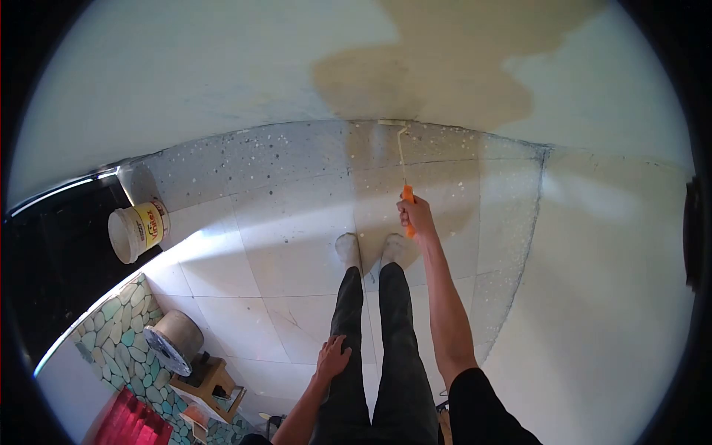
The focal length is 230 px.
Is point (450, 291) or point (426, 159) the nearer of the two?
point (450, 291)

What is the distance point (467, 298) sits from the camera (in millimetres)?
1159

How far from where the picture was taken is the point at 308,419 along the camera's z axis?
13.95 inches

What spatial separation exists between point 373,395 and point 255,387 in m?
1.652

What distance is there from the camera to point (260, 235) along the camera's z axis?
3.545ft

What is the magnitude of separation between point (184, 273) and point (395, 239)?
136.3cm

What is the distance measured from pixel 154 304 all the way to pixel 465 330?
6.957ft

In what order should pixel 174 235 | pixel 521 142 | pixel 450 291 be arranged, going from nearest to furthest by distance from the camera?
pixel 450 291, pixel 521 142, pixel 174 235

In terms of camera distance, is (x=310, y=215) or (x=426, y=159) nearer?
(x=426, y=159)

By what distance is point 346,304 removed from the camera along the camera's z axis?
0.828m

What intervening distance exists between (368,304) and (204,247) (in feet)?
3.261

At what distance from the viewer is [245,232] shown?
108.8 cm

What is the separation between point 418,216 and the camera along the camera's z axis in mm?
489

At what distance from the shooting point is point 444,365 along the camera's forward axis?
0.336m

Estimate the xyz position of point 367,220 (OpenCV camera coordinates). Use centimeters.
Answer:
(7.1, -6.4, 101.9)

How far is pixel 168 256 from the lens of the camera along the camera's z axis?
3.879 feet

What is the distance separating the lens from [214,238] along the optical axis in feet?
3.691

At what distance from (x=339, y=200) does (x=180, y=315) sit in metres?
1.507

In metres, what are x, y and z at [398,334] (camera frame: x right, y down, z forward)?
(0.143, 0.306, 0.641)

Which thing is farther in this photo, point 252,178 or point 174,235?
point 174,235

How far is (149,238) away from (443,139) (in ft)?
5.291

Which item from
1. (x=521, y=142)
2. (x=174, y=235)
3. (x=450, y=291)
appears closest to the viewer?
(x=450, y=291)

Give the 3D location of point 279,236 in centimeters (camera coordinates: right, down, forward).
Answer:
(-34.9, 0.9, 107.3)
